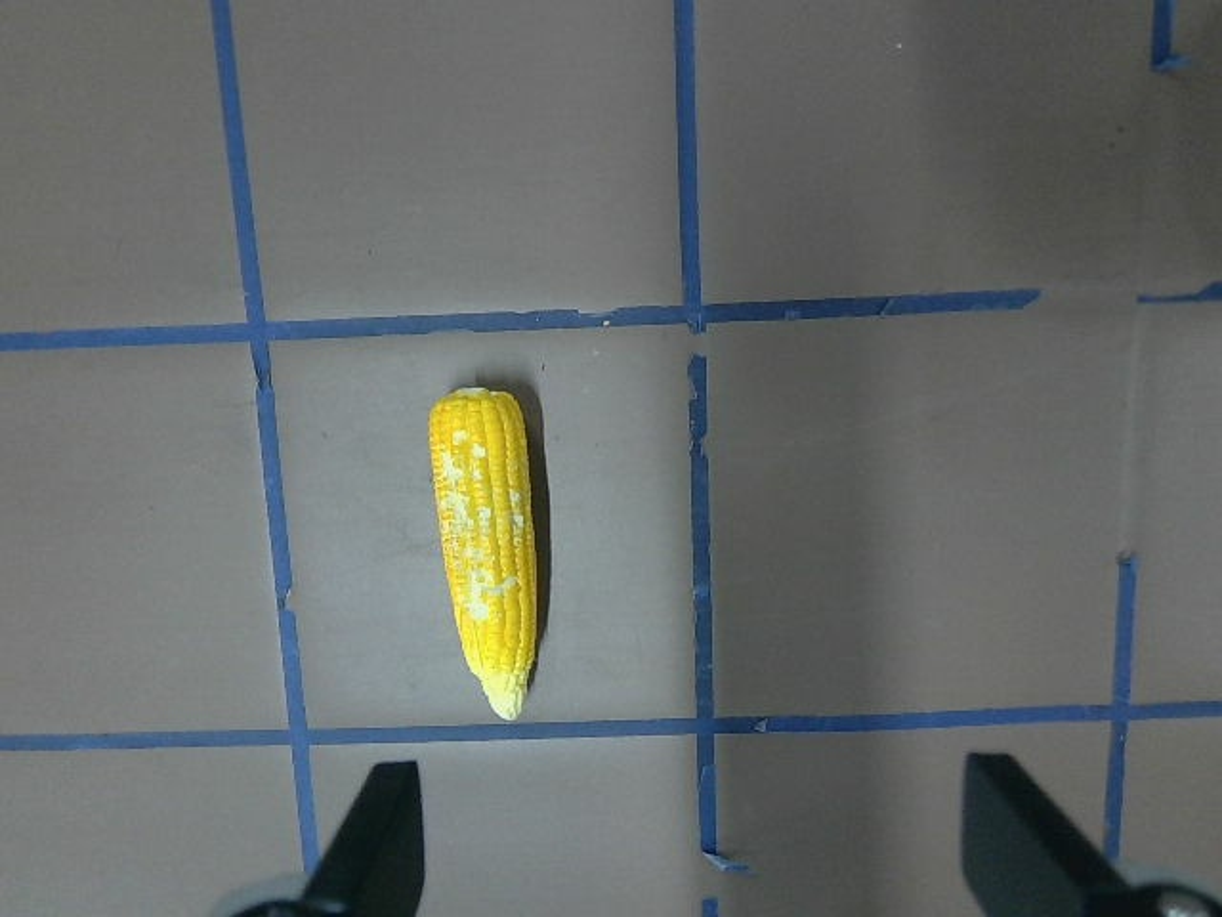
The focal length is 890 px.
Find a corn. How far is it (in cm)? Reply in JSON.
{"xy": [478, 430], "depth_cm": 44.4}
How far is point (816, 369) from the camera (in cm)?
48.3
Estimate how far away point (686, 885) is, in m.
0.54
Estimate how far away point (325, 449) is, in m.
0.50
